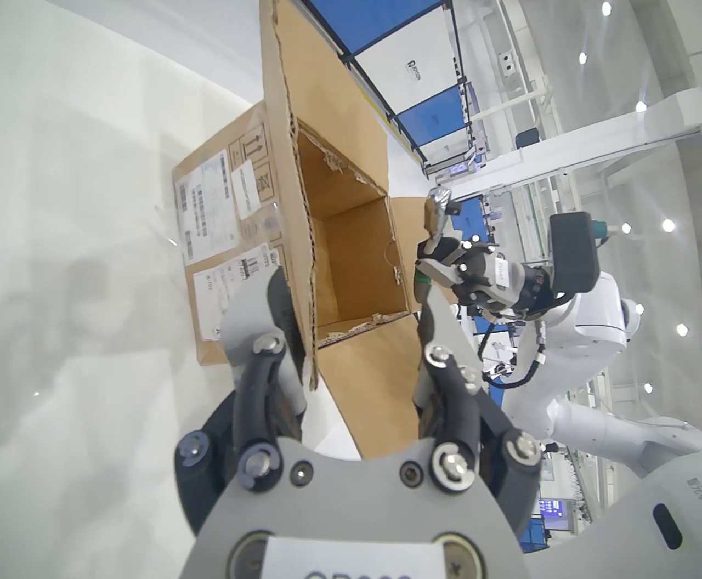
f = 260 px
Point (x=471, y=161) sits 6.0m from the camera.
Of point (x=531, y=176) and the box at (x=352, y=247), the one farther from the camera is point (x=531, y=176).
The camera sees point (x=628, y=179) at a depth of 5.6m.
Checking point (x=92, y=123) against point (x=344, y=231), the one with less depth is point (x=92, y=123).
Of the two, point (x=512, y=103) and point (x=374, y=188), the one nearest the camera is point (x=374, y=188).
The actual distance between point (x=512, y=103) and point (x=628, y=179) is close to 3.3m.
